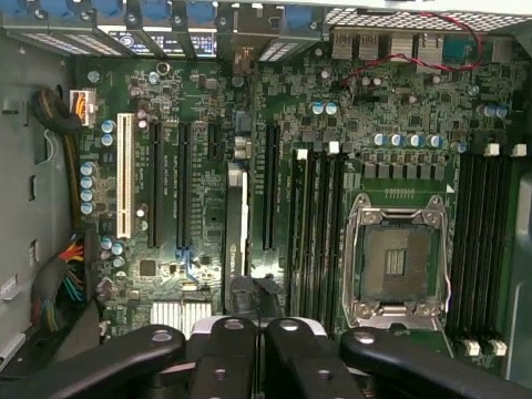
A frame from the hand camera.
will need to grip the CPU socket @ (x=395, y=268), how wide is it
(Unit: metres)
Probably around 0.078 m.
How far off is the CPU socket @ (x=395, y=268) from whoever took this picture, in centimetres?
Roughly 32.3 cm from the viewpoint.
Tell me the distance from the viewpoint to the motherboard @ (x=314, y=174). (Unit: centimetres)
The motherboard @ (x=314, y=174) sits about 31.1 cm away.
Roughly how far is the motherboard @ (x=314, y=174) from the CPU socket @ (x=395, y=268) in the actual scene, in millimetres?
Around 95 mm.
